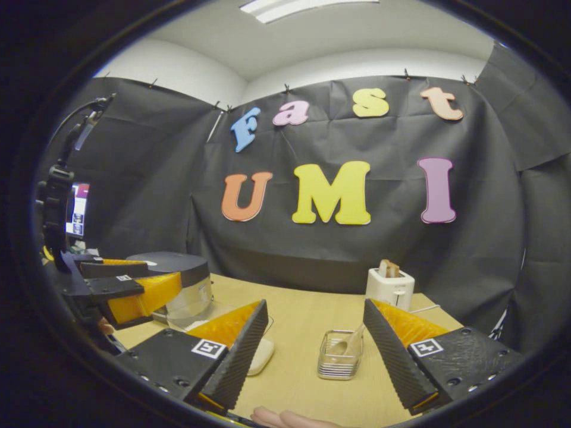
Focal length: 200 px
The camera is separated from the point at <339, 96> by 0.931 meters.
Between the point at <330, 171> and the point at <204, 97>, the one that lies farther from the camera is the point at <204, 97>.
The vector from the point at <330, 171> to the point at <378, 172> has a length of 0.219 meters.
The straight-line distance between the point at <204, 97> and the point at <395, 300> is 2.209 meters.
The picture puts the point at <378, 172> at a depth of 0.746 meters.
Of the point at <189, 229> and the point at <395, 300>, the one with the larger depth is the point at <189, 229>.
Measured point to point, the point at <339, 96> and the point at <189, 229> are 1.326 meters apart.
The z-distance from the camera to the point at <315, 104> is 1.020 meters.
